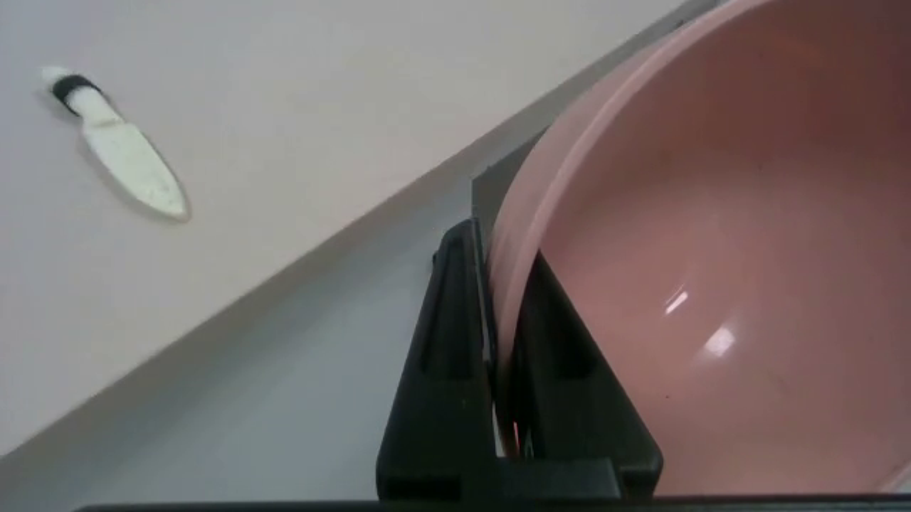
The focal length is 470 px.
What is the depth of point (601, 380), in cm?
7.4
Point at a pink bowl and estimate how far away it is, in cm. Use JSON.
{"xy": [706, 201], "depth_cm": 14.4}
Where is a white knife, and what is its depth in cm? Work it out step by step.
Position in the image: (128, 155)
Opposite edges: (98, 158), (136, 127)
Apparent span = √((136 − 98)² + (158 − 127)²) = 49 px
True span ≈ 2.6 cm
Depth = focal length × true span ÷ apparent span = 470 × 2.6 ÷ 49 = 24.9 cm
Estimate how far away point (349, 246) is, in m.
0.233
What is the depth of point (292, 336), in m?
0.258
